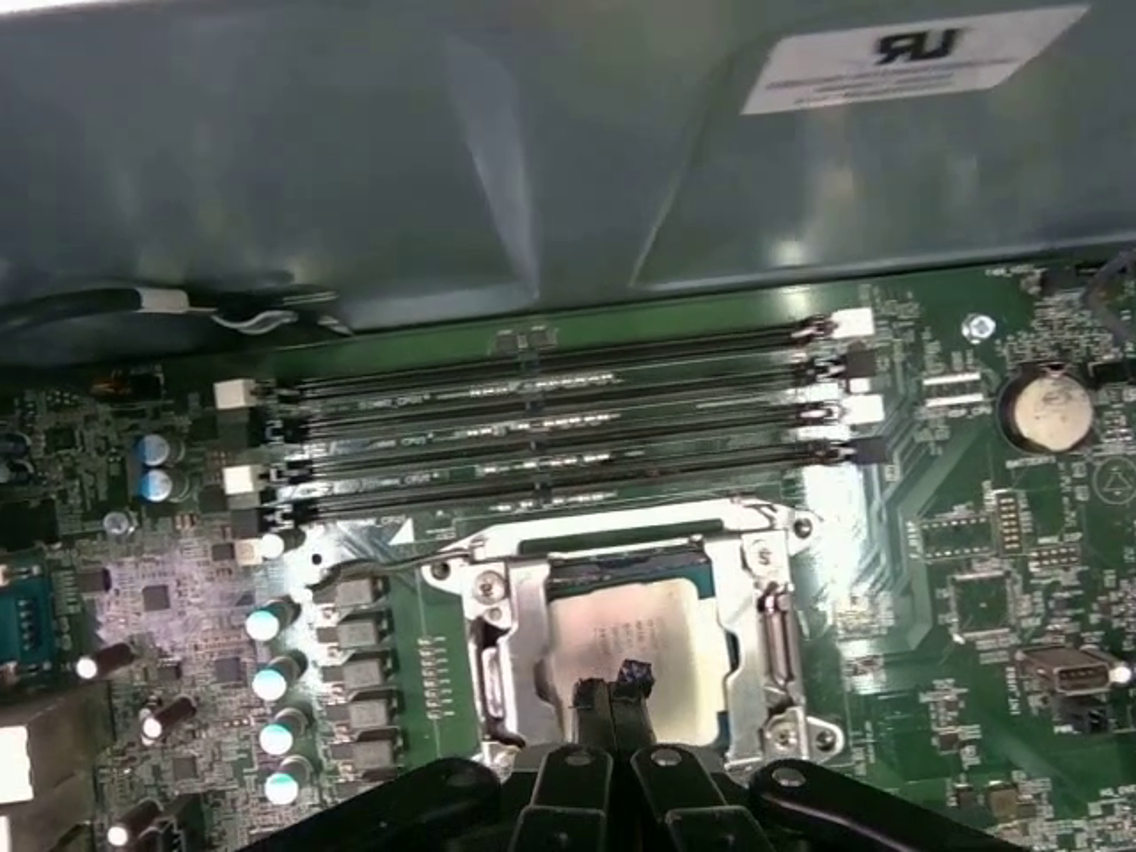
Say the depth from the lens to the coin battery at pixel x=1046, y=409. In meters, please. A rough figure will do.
0.18 meters.
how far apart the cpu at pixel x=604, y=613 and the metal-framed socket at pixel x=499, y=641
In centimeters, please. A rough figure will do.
3 centimeters.
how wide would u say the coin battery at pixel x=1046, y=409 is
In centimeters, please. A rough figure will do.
2 centimeters.
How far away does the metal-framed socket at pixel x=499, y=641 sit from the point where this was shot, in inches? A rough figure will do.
7 inches.
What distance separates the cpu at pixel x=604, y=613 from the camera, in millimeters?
176 millimeters.
